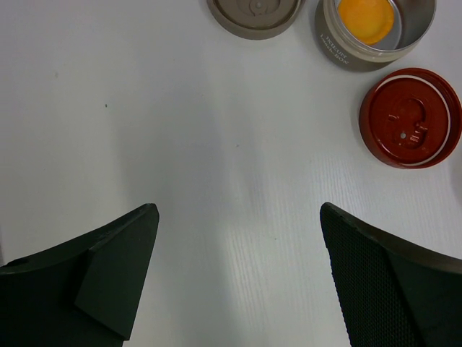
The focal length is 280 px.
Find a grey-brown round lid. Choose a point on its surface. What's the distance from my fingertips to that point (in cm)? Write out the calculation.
Where the fingertips would meet: at (236, 210), depth ≈ 14.9 cm
Grey-brown round lid: at (254, 19), depth ≈ 32.1 cm
Forward = object depth − fingertip depth = 32.1 − 14.9 = 17.2 cm
Right of the fingertips ≈ 2.2 cm
Down from the fingertips ≈ -19.5 cm
Straight-line distance = √(forward² + right² + down²) = √(17.2² + 2.2² + (-19.5)²) = 26.1 cm
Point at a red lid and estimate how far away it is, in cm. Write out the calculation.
Location: (411, 111)
Opposite edges: (410, 68), (410, 168)
Span in the image = 168 − 68 = 100 px
True span ≈ 11.7 cm
Distance = focal length × true span / span in the image = 280 × 11.7 / 100 = 32.8 cm
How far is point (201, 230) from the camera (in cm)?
31.5
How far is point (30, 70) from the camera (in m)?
0.309
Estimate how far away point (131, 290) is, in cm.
11.5
